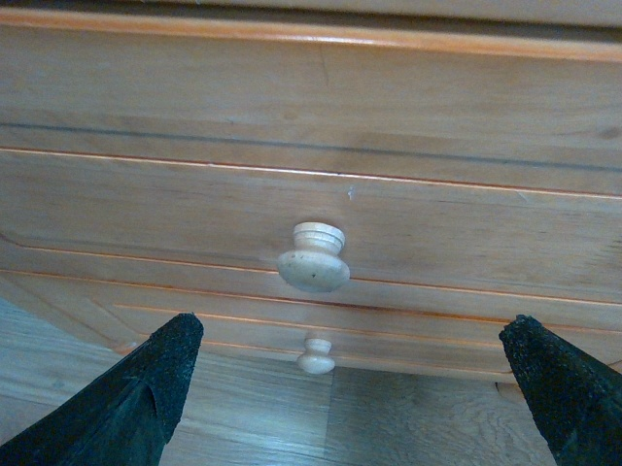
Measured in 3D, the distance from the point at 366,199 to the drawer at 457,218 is 2.9 centimetres.
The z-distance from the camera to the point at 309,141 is 10.0 centimetres.
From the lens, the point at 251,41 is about 7.8 centimetres away.
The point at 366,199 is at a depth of 11.7 centimetres.
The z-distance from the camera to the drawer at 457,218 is 11.9 centimetres.
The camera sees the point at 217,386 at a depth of 43.1 centimetres.
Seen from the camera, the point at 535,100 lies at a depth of 8.2 centimetres.
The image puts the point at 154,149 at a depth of 10.9 centimetres.
